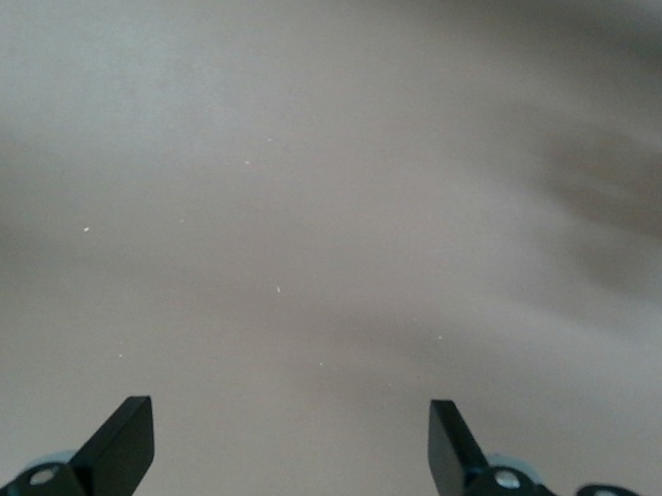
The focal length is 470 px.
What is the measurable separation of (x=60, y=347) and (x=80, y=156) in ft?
0.706

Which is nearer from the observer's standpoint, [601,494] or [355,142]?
[601,494]

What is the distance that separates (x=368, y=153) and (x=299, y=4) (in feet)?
0.563

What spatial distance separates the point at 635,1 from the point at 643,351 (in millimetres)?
389

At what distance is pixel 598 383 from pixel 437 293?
0.221m

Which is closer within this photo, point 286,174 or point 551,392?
point 286,174

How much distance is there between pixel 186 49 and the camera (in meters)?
0.489

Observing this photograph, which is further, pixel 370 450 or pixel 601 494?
pixel 370 450

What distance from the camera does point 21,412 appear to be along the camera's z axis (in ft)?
1.752

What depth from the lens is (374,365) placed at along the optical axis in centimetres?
54.0

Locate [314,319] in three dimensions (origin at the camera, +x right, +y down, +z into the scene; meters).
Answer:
(-0.018, 0.080, 0.530)

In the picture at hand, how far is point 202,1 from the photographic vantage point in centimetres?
48.3

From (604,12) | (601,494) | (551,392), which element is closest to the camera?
(601,494)

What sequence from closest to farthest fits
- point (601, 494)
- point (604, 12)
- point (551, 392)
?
point (601, 494)
point (604, 12)
point (551, 392)

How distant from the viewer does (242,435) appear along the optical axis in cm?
54.6

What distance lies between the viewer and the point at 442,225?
52.1 cm

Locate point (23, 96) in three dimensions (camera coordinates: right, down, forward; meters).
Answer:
(-0.326, -0.161, 0.490)

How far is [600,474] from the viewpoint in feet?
1.856

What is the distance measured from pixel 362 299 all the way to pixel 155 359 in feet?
0.797

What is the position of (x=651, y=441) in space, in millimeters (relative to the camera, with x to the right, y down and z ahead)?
(382, 231, 562)

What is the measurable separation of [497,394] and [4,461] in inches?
22.69

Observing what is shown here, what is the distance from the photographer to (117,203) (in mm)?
507

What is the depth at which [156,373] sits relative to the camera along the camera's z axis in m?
0.533
